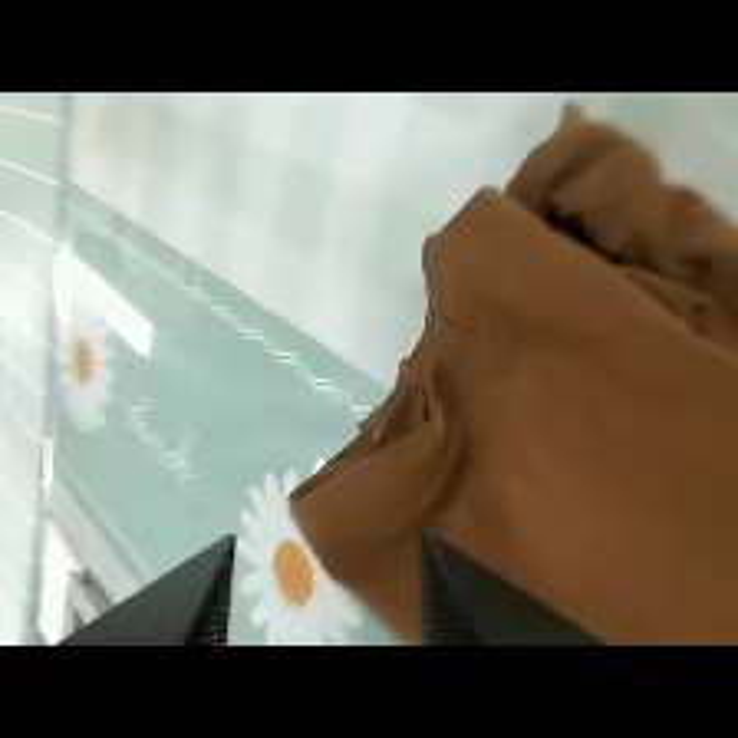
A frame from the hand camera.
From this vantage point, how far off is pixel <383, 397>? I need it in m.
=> approx. 0.351 metres
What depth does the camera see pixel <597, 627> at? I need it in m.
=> approx. 0.267 metres
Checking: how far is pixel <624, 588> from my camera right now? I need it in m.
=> approx. 0.259 metres
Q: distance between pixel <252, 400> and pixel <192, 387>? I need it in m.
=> approx. 0.072 metres
